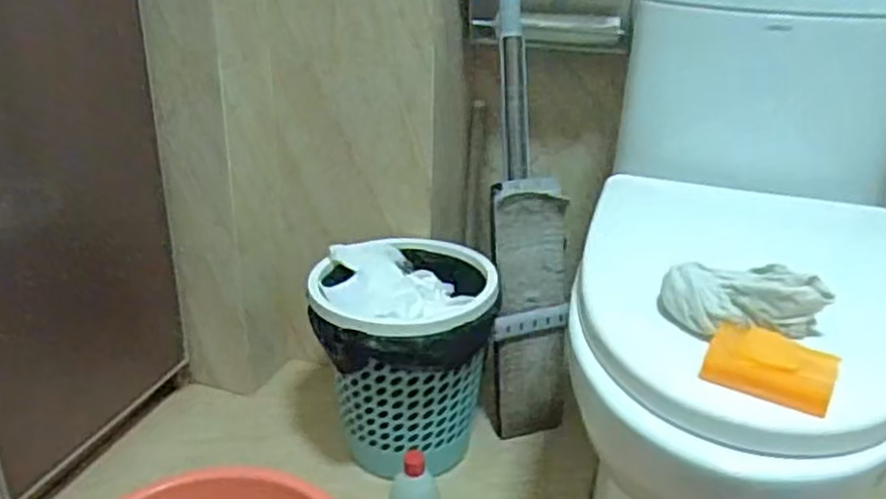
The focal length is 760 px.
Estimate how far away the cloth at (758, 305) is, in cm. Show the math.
Edge pixels: (657, 299), (831, 303)
Actual size ≈ 16.0 cm
Apparent size = √((831 − 657)² + (303 − 299)²) = 174 px
Depth = focal length × actual size ÷ apparent size = 760 × 16.0 ÷ 174 = 69.9 cm
